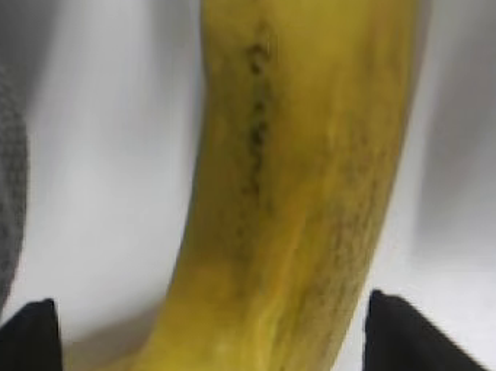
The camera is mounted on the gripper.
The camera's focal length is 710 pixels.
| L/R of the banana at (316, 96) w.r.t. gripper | right |
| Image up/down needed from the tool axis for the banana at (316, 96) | up |
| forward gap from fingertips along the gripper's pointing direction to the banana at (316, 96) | 0.011 m |
